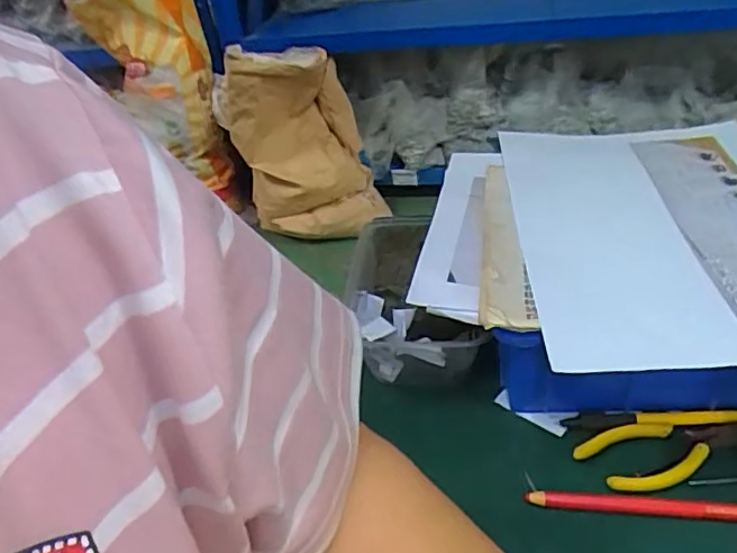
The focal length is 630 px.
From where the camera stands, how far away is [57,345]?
14.1 centimetres

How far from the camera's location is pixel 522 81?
2.18 m

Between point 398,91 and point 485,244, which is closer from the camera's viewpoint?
point 485,244

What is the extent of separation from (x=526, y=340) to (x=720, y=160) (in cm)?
25.8

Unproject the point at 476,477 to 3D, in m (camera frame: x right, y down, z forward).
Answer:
(0.071, 0.132, 0.410)

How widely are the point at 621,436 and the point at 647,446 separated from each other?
0.67 inches

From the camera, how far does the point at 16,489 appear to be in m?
0.14

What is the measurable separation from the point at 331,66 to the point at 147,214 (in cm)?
222.3

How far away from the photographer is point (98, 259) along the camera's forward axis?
154 millimetres

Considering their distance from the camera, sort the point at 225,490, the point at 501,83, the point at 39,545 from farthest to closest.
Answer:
1. the point at 501,83
2. the point at 225,490
3. the point at 39,545

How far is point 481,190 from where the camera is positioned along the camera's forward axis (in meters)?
0.52

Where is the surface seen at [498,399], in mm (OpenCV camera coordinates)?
(95, 90, 456)

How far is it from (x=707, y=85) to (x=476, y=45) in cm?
74.4

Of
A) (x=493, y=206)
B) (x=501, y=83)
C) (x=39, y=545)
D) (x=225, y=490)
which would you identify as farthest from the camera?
(x=501, y=83)

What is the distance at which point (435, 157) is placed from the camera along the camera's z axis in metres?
2.28

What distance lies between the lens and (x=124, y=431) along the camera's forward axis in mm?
148

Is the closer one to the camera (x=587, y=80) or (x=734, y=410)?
(x=734, y=410)

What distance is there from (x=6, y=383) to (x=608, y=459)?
365 millimetres

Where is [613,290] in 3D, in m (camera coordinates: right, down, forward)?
(0.161, 0.009, 0.407)

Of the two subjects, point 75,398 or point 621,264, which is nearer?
point 75,398

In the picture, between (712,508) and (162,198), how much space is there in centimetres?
36.0

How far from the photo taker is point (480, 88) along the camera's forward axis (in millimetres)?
2320

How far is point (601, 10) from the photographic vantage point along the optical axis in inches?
76.15
